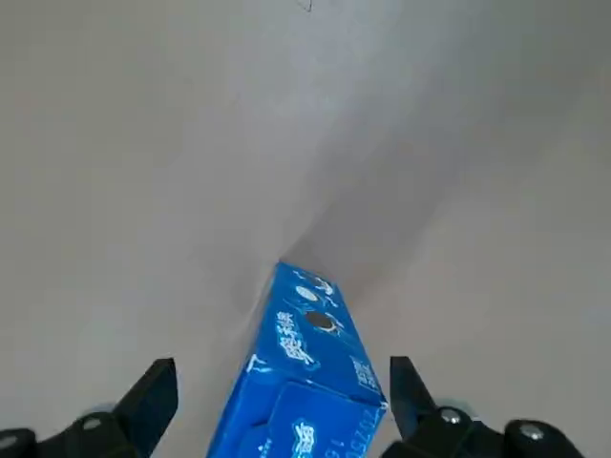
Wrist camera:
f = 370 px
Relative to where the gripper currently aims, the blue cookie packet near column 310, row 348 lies 0.010m right and 0.007m up.
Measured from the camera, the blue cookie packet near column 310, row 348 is 0.151m away.
